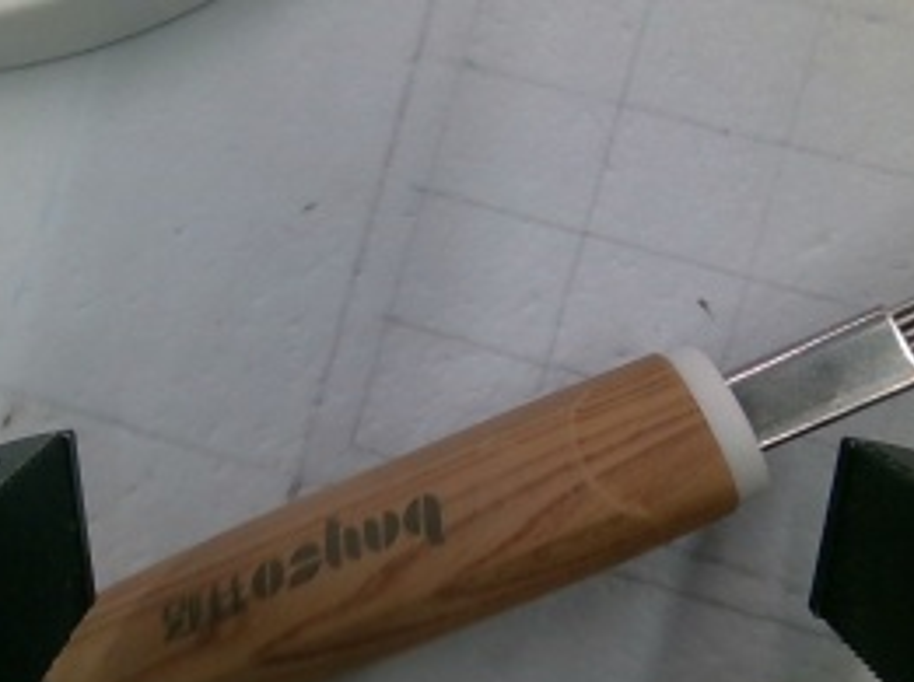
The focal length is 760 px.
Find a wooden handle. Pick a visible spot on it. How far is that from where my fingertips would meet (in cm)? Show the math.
Where the fingertips would meet: at (439, 470), depth ≈ 11.4 cm
Wooden handle: at (569, 484), depth ≈ 8.9 cm
Ahead = object depth - fingertip depth = 8.9 - 11.4 = -2.5 cm
Right of the fingertips ≈ 1.3 cm
Down from the fingertips ≈ 0.0 cm
Distance = √(ahead² + right² + down²) = √((-2.5)² + 1.3² + 0.0²) = 2.8 cm
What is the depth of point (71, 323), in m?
0.12
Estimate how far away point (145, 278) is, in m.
0.12
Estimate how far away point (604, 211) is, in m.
0.11
